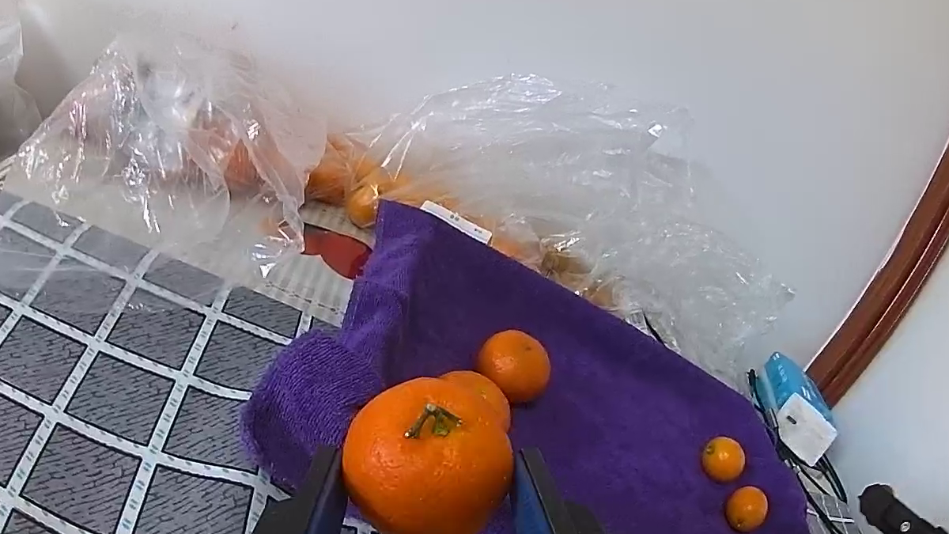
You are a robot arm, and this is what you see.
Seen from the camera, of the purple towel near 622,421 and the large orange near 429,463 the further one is the purple towel.
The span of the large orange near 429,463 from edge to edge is 3.8 centimeters.
